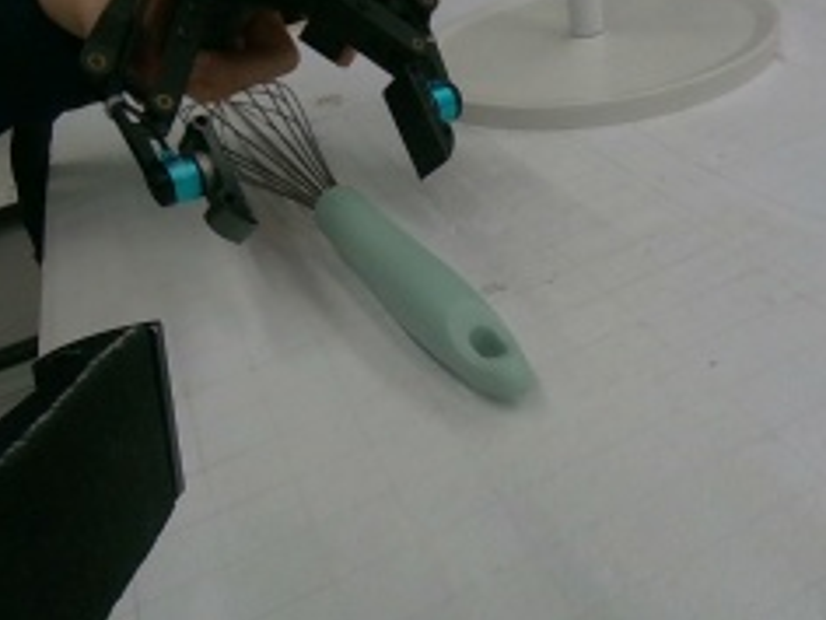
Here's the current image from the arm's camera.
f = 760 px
**The pale green plastic handle is where the whisk has to end up. Which way does it move, left or right?**
right

**Does the width of the pale green plastic handle fall short of 5 centimetres? Yes or no?**
yes

**Judging by the image, which way, down or up, should the pale green plastic handle go to reach the whisk?**
up

**Does the whisk lie farther from the camera than the pale green plastic handle, or closer to it?**
farther

